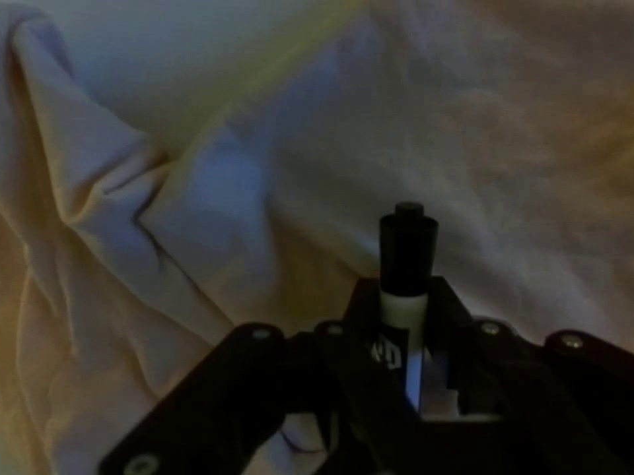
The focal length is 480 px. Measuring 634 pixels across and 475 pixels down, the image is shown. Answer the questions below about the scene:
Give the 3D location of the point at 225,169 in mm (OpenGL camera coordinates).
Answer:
(-34, 25, -177)

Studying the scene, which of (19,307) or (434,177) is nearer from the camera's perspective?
(434,177)

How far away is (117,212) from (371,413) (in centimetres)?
11.5

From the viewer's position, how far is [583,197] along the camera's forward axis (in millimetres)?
168

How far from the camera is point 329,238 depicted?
18.3 cm

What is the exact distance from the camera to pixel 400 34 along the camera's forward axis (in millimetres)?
157

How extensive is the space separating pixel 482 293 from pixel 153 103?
143 mm

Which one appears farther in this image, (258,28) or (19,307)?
(19,307)

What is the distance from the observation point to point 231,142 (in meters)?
0.178

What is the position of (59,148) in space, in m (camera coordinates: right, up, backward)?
(-0.085, 0.029, -0.160)

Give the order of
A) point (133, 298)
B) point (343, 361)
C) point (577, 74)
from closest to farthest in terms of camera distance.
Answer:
point (343, 361) < point (577, 74) < point (133, 298)

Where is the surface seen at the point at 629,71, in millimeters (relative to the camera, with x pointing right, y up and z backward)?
(96, 51, -152)

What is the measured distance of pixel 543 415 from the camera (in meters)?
0.088

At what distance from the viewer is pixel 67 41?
0.178 metres

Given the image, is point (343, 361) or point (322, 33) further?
point (322, 33)

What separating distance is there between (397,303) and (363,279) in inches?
0.53

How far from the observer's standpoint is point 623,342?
0.595ft

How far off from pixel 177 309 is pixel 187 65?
0.301ft

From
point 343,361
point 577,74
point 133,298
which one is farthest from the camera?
point 133,298

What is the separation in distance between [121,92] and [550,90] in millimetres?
151

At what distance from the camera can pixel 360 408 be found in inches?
3.56

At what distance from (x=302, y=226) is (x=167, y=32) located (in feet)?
0.276

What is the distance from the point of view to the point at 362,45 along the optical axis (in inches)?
6.34
